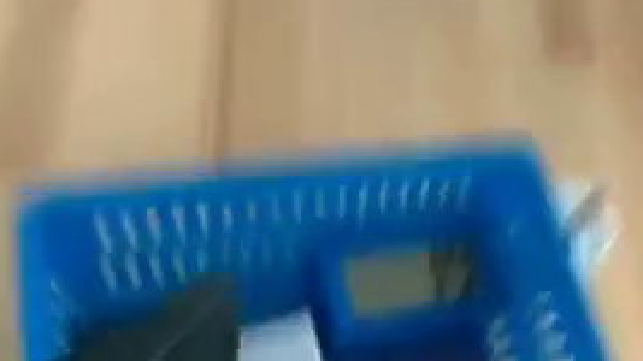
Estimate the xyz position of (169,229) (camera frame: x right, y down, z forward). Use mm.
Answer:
(-42, 14, 230)

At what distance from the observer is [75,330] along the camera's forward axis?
0.216 metres

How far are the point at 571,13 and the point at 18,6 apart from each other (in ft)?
0.774

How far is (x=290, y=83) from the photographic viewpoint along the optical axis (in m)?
0.310

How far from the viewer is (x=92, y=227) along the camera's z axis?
0.220m

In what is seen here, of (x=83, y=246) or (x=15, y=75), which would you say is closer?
(x=83, y=246)

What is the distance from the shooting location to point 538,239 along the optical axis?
24.4 centimetres

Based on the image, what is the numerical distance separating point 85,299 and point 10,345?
0.138 feet

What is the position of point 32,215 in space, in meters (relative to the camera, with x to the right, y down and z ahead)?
(-0.073, 0.009, 0.209)

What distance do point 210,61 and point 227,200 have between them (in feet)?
0.314

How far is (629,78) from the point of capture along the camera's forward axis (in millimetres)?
346

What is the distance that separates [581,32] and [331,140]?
0.454 ft

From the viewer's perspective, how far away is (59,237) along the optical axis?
0.215 metres

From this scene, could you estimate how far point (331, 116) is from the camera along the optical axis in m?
0.306

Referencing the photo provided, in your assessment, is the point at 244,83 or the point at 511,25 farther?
the point at 511,25

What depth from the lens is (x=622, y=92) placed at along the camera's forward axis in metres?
0.342

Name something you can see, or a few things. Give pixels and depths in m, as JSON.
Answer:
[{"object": "blue tray", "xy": [128, 244], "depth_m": 0.228}]

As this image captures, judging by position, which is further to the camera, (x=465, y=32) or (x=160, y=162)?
(x=465, y=32)
